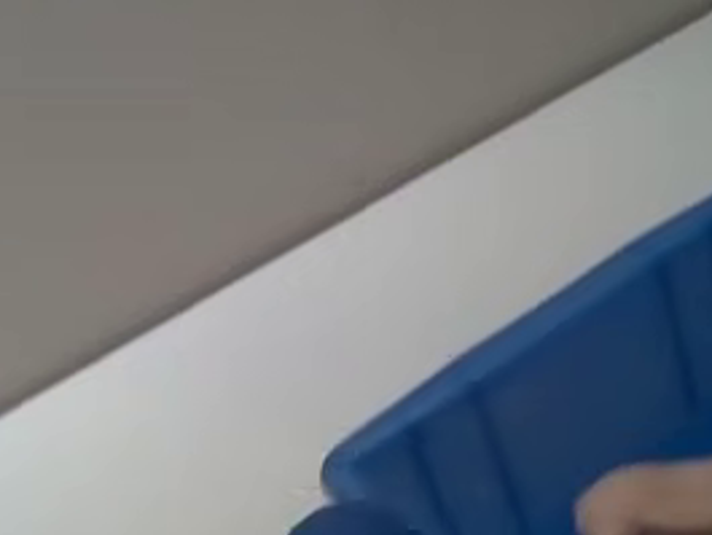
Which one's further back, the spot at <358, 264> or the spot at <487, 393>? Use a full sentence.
In terms of distance to the camera, between the spot at <358, 264> and the spot at <487, 393> the larger belongs to the spot at <358, 264>.
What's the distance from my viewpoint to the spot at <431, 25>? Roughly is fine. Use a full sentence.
In camera coordinates, the spot at <431, 25> has a depth of 55 cm.
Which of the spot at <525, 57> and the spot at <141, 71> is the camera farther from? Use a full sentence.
Measured from the camera, the farther of the spot at <525, 57> and the spot at <141, 71> is the spot at <525, 57>.
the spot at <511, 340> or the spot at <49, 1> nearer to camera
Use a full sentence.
Between the spot at <511, 340> and the spot at <49, 1>, the one that comes first in depth is the spot at <511, 340>.
